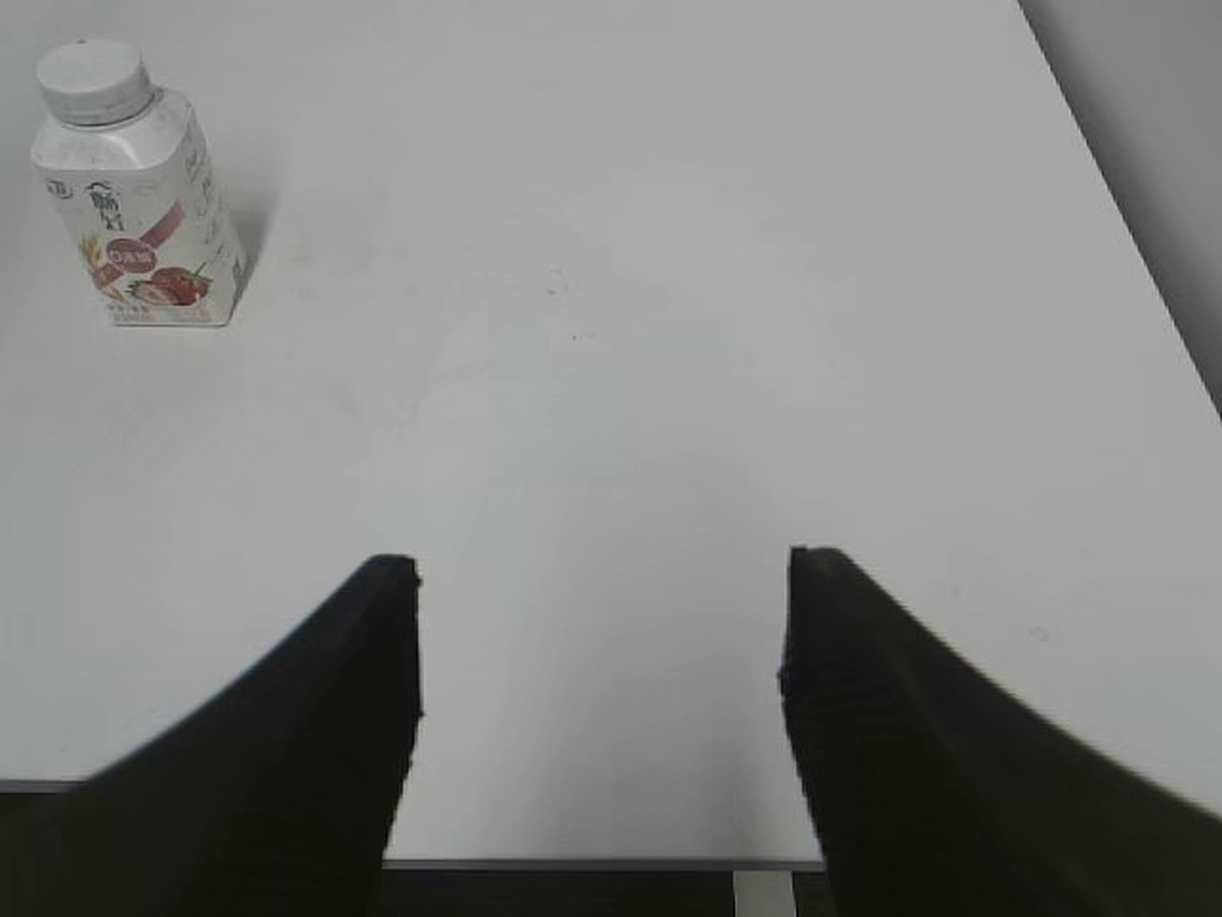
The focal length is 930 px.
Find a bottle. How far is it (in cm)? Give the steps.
Location: (121, 153)
Endpoints: (79, 40), (179, 323)
Span in pixels = √((179 − 79)² + (323 − 40)²) = 300 px
Real span ≈ 12.9 cm
Distance = focal length × real span / span in pixels = 930 × 12.9 / 300 = 40.0 cm
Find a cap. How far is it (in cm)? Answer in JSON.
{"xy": [96, 85], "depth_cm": 35.3}
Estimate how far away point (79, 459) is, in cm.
40.5
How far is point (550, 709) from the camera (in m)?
0.350
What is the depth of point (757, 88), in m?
0.590
